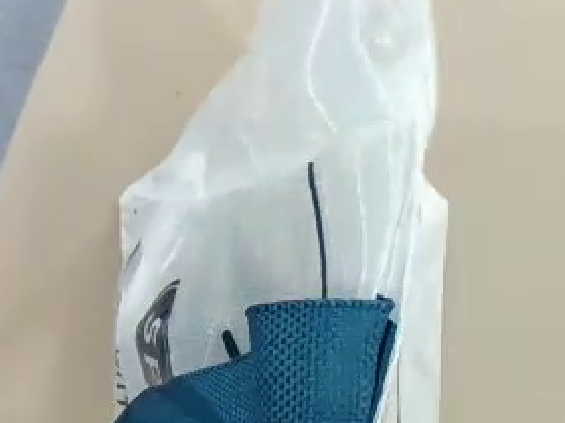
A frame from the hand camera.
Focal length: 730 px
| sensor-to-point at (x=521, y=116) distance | 43 cm |
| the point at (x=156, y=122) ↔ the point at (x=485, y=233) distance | 20 cm |
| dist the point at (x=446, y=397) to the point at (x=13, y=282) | 26 cm |
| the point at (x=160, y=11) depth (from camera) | 40 cm |
